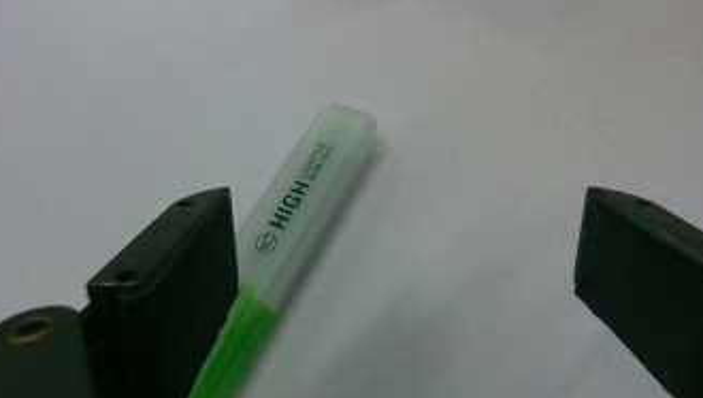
In terms of distance to the camera, between the highlighter at (290,245) and the spot at (37,60) the larger belongs to the spot at (37,60).
From the viewpoint of this photo, the spot at (203,107) is 21.0 centimetres away.
The highlighter at (290,245) and the spot at (363,203) sit about 3.1 centimetres from each other.
The camera is separated from the spot at (695,316) by 6.9 centimetres.
The camera sees the spot at (356,209) at a depth of 17.1 centimetres.
From where the picture was taken, the spot at (316,209) is about 16.9 centimetres away.
